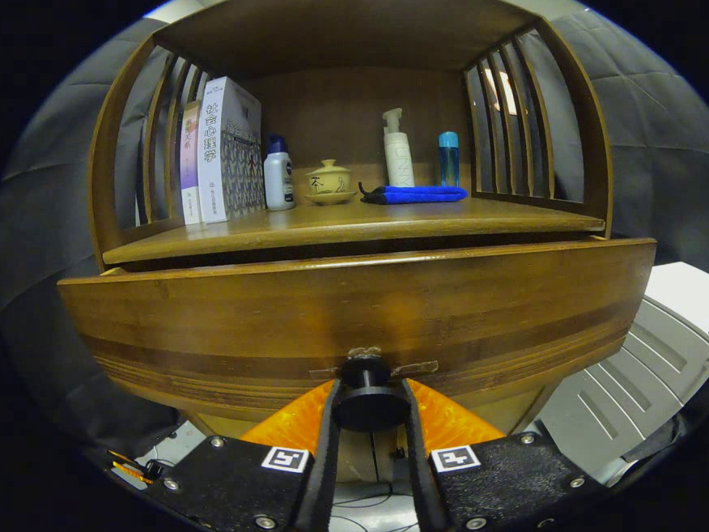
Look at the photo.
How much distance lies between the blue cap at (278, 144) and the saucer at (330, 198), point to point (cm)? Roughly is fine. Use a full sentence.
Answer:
The 3D distance between the blue cap at (278, 144) and the saucer at (330, 198) comes to 13 cm.
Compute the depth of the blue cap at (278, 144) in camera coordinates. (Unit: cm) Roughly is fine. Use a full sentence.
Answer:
The blue cap at (278, 144) has a depth from the camera of 36 cm.
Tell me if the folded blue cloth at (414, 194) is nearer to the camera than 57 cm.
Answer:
Yes
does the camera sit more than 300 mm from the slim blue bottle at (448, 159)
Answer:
Yes
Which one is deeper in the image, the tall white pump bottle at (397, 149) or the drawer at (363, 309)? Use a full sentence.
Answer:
Out of the drawer at (363, 309) and the tall white pump bottle at (397, 149), the one further from the camera is the tall white pump bottle.
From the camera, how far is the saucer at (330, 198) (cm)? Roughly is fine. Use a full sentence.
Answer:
Seen from the camera, the saucer at (330, 198) lies at a depth of 39 cm.
